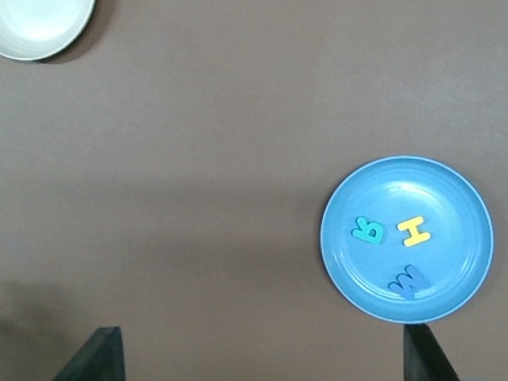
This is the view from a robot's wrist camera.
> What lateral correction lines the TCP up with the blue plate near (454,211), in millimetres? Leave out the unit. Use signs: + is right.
200
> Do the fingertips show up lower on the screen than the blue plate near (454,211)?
yes
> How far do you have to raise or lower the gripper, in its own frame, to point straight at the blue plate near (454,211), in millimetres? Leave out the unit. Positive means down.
48
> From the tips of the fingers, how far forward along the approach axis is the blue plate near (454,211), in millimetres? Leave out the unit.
391
